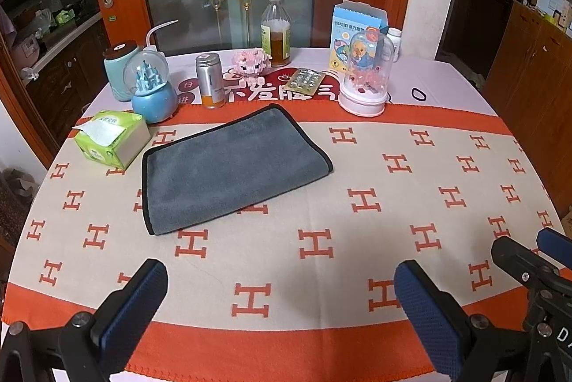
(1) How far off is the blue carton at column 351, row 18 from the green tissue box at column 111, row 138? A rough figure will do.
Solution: 57cm.
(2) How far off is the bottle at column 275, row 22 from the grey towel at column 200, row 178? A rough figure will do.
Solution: 43cm.
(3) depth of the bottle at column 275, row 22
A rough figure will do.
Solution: 57cm.
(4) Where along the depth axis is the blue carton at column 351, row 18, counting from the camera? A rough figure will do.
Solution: 53cm.
